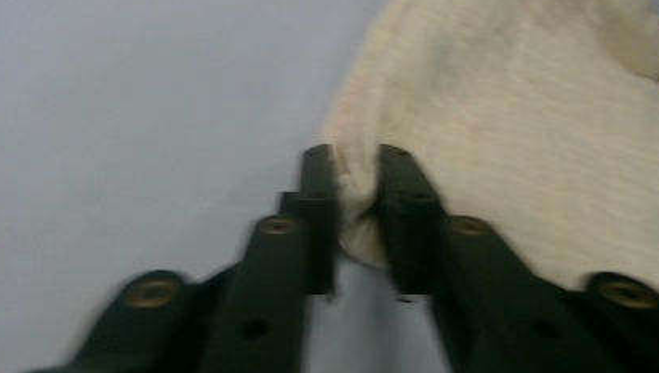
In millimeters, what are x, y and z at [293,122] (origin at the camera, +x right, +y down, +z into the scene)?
(-13, -23, 126)

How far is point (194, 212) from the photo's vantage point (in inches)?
4.23

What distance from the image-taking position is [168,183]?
109mm

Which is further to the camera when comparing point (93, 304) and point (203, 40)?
point (203, 40)

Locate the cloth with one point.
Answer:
[506, 144]

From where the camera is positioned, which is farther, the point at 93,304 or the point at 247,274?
the point at 93,304

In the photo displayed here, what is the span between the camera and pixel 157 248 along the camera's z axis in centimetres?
10.2

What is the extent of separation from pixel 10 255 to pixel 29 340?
24 mm

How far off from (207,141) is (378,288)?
7.3 centimetres

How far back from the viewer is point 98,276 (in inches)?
3.85

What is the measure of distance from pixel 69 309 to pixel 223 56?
95 mm

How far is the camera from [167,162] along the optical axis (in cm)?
11.1

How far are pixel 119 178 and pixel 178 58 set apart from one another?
49 millimetres

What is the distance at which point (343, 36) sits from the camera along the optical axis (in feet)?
0.48

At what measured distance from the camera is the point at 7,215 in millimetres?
100

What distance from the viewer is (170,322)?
0.173 feet

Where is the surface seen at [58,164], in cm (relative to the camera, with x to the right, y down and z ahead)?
(-8.4, -0.7, 10.7)
